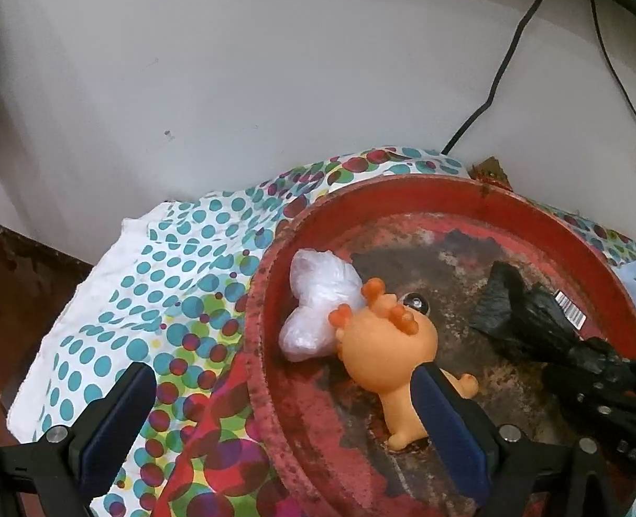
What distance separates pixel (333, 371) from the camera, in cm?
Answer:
18.4 centimetres
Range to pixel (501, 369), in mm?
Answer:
186 millimetres
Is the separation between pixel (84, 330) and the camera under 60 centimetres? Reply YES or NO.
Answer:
YES
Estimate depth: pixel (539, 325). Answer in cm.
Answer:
17.2 centimetres
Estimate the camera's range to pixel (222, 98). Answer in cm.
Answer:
42.1 centimetres
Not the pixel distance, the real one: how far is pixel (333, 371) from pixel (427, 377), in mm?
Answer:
95 millimetres
